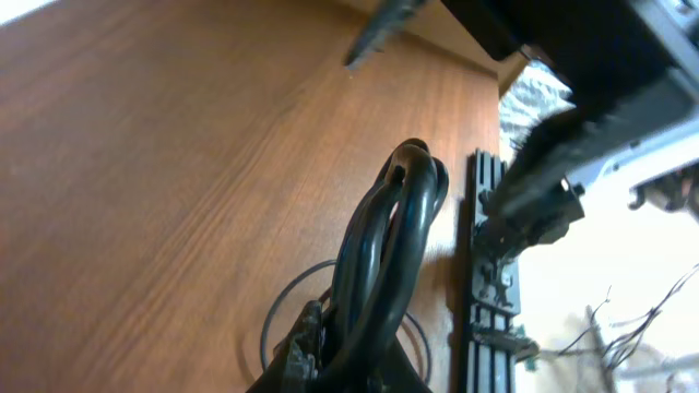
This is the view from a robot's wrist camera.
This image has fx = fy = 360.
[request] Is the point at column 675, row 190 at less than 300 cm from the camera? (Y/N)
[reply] Y
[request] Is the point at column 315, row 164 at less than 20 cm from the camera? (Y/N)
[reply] N
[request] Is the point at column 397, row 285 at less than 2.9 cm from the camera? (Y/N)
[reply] N
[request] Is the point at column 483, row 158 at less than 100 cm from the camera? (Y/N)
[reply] Y
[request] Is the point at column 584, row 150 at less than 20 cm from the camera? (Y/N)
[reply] Y
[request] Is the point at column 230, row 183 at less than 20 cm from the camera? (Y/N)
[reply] N
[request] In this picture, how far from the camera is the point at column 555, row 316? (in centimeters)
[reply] 150.7
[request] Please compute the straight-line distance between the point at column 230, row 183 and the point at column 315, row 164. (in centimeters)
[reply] 12.5
